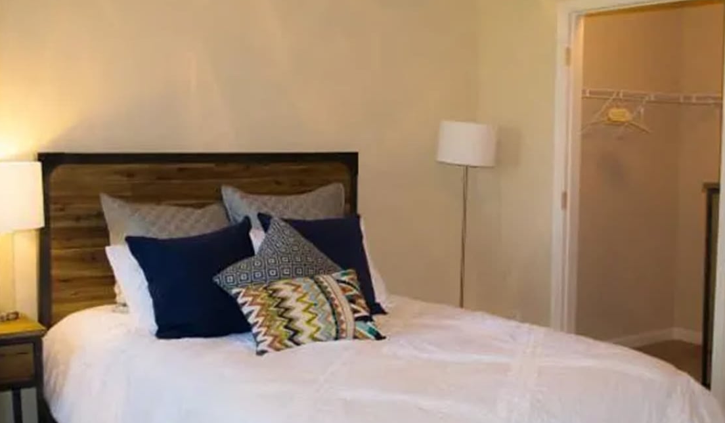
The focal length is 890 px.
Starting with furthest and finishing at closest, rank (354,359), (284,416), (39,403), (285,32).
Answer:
(285,32)
(39,403)
(354,359)
(284,416)

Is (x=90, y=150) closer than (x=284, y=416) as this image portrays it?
No

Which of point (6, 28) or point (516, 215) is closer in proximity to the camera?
point (6, 28)

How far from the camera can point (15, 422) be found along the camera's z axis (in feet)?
11.8

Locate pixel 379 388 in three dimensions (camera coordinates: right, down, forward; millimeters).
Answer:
(50, 503, 2522)

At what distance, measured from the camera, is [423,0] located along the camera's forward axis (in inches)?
189

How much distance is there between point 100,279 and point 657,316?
3.78 m

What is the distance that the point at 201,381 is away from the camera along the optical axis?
267 centimetres

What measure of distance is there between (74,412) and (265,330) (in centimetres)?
83

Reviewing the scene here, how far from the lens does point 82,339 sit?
335cm

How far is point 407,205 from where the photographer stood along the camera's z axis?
4842mm

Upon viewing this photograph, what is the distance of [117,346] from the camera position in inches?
125

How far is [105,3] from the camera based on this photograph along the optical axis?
378cm

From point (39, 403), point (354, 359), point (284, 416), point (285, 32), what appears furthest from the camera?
point (285, 32)

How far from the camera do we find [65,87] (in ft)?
12.2

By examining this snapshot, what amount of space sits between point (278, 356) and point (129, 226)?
3.36 feet

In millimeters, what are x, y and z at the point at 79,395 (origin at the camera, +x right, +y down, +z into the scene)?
(-1027, 666, 3225)

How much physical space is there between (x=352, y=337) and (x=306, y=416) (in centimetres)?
84

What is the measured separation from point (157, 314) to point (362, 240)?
3.19 ft

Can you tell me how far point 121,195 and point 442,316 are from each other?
4.77ft

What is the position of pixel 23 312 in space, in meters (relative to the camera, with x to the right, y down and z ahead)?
(-1.39, 0.42, 3.66)

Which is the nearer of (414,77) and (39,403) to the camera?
(39,403)

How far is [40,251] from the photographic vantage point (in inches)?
144
